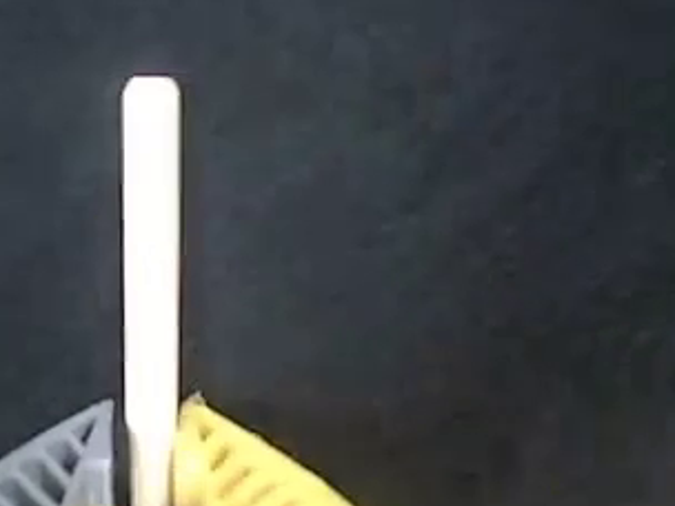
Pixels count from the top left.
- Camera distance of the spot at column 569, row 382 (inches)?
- 4.8 in, roughly.
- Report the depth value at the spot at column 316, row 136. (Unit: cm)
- It's 10.8 cm away.
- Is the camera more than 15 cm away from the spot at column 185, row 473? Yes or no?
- no
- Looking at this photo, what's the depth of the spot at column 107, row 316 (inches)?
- Roughly 4.2 in from the viewpoint.
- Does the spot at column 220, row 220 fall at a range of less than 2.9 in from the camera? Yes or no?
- no
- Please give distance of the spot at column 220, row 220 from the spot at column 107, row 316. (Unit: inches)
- Roughly 0.6 in.
